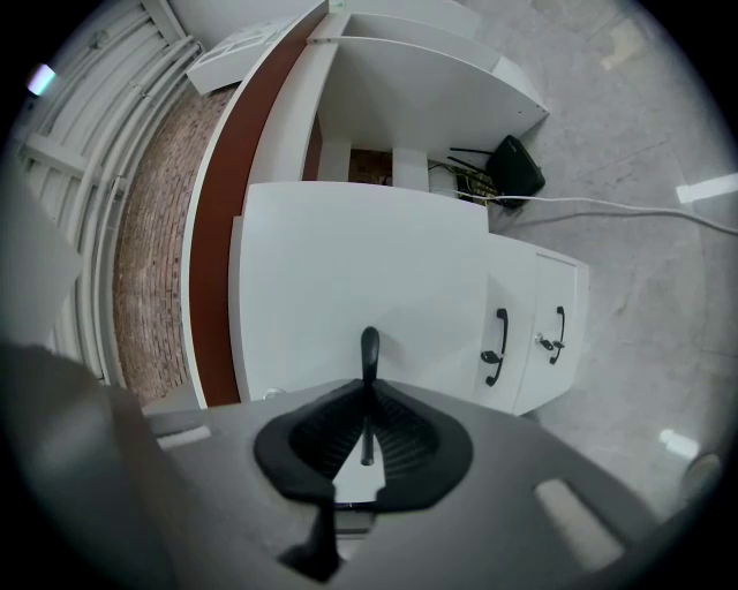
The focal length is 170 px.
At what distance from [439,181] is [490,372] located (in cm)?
84.6

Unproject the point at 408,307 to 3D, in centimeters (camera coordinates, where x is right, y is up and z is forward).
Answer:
(2.6, -0.9, 11.5)

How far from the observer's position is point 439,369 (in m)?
0.111

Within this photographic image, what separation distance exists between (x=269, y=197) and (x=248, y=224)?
0.023m

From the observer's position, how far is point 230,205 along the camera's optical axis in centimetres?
16.6

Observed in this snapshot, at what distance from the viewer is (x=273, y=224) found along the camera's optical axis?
102mm

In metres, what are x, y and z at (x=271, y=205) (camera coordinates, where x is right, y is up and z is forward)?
(-0.065, 0.059, 0.099)

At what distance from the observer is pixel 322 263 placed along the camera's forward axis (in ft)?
0.358

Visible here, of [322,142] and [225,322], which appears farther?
[322,142]

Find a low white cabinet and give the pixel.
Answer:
(533, 335)

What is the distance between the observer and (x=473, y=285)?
0.110 m

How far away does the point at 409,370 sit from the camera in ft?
0.355

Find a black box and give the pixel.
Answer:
[516,167]

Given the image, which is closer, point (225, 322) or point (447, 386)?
point (447, 386)

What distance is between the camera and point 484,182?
551 millimetres

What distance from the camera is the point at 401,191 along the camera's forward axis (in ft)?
0.356

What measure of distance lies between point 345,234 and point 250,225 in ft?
0.214

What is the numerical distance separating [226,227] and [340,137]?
25.97 inches

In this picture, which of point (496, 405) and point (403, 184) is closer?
point (496, 405)
